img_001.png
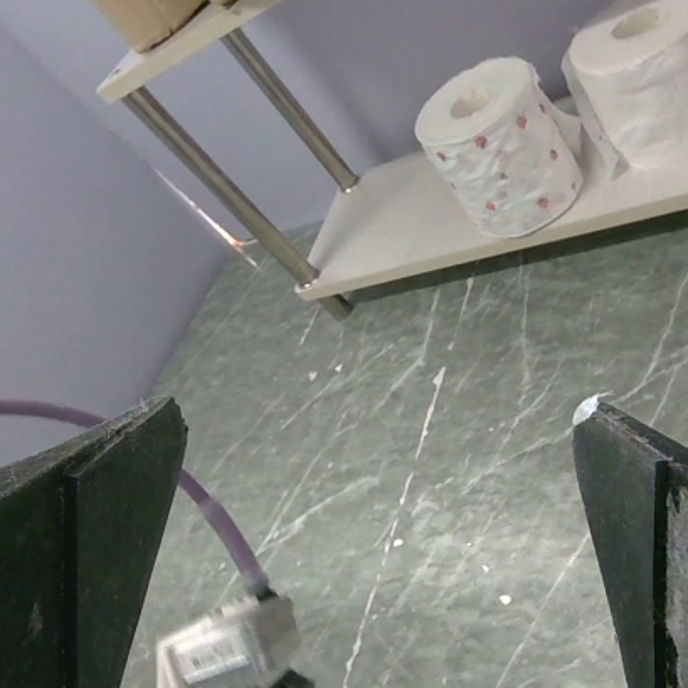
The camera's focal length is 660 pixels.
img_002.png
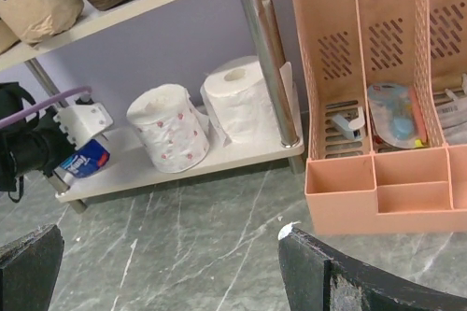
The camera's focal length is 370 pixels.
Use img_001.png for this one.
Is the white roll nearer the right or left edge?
right

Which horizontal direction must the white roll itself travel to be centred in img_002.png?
right

